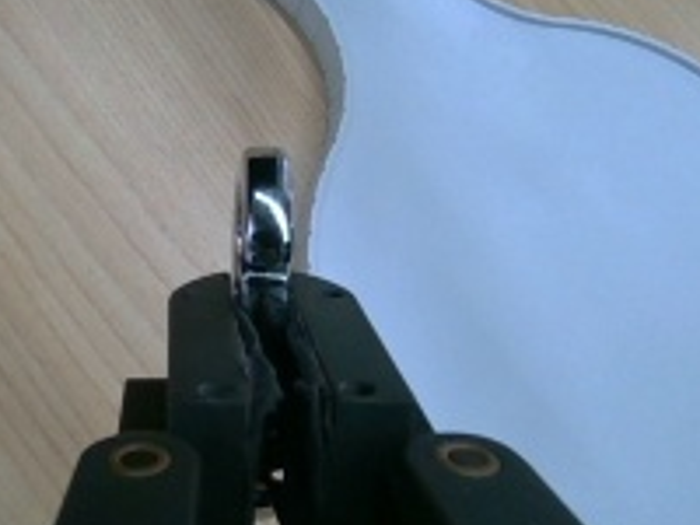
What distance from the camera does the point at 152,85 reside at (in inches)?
9.25

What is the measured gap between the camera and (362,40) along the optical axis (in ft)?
0.806

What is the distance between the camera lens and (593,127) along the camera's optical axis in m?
0.259

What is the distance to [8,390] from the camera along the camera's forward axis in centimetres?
19.7

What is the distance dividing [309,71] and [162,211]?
0.224ft

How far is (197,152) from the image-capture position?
23.3cm

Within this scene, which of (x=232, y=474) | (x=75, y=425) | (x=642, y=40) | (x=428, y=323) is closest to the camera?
(x=232, y=474)

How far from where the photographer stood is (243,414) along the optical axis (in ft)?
0.258

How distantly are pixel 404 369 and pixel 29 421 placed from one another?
10.5 cm

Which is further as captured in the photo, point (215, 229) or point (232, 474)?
point (215, 229)

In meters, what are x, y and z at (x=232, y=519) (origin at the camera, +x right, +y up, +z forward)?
(-0.012, -0.027, 0.078)

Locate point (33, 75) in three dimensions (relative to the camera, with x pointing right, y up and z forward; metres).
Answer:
(-0.098, 0.059, 0.225)

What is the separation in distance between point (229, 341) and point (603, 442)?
16.5 centimetres

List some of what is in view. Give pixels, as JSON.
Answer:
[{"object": "small shiny metal ring", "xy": [267, 222]}]

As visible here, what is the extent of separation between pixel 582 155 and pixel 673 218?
1.31 inches

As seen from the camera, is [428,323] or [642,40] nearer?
[428,323]

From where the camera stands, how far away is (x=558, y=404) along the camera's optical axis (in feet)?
0.747

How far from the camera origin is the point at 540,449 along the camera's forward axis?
0.729 feet
